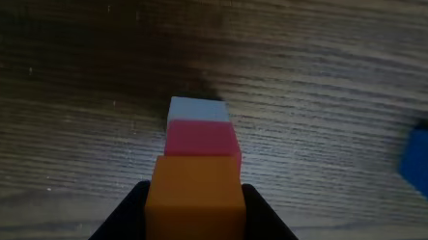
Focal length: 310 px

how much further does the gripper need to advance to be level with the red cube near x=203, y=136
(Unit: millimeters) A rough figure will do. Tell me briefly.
25 mm or so.
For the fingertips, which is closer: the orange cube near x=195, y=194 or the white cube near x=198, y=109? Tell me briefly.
Go with the orange cube.
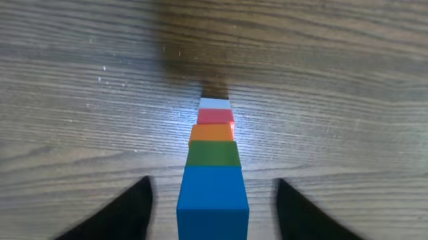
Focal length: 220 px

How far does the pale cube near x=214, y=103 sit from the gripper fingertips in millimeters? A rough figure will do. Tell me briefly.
It measures 94 mm.
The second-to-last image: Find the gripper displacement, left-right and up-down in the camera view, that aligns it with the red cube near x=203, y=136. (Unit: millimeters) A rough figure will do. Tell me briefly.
3 mm right and 7 mm up to line up with the red cube near x=203, y=136.
